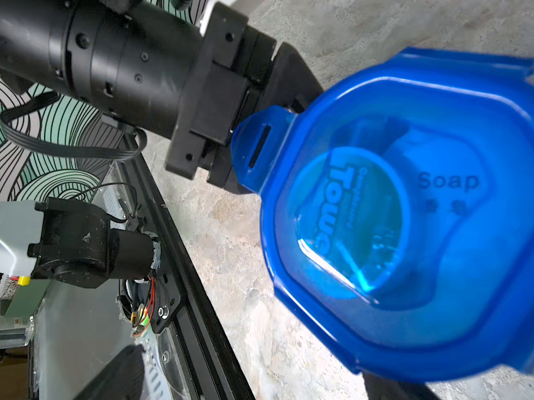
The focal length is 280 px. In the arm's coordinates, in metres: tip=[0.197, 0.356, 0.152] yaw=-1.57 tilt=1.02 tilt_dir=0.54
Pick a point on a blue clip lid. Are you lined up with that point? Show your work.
Blue clip lid: at (444, 214)
Spot straight below the gripper: (379, 336)
Error right in the picture ≈ 0.063 m
Error up in the picture ≈ 0.038 m
Picture right, in the arm's axes = (cos(yaw), sin(yaw)) = (cos(-1.57), sin(-1.57)) = (0.001, -1.000)
Picture up, in the arm's axes = (-sin(yaw), cos(yaw)) = (1.000, 0.001)
Move = error right × picture right + error up × picture up = 0.063 × (0.001, -1.000) + 0.038 × (1.000, 0.001) = (0.038, -0.063) m
Target = tip + move = (0.197, 0.356) + (0.038, -0.063) = (0.235, 0.293) m
Distance to move = √(0.038² + (-0.063)²) = 0.074 m
Lined up (within 0.02 m)? 0.074 ≥ 0.02, so no
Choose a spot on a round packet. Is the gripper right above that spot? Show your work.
Round packet: at (349, 222)
Spot straight below the gripper: (379, 336)
Error right in the picture ≈ 0.039 m (measured parallel to the ground, though from here the point appears left of the landing spot)
Error up in the picture ≈ 0.040 m
Picture right, in the arm's axes = (cos(yaw), sin(yaw)) = (cos(-1.57), sin(-1.57)) = (0.001, -1.000)
Picture up, in the arm's axes = (-sin(yaw), cos(yaw)) = (1.000, 0.001)
Move = error right × picture right + error up × picture up = 0.039 × (0.001, -1.000) + 0.040 × (1.000, 0.001) = (0.040, -0.039) m
Target = tip + move = (0.197, 0.356) + (0.040, -0.039) = (0.237, 0.317) m
Distance to move = √(0.040² + (-0.039)²) = 0.056 m
Lined up (within 0.02 m)? 0.056 ≥ 0.02, so no
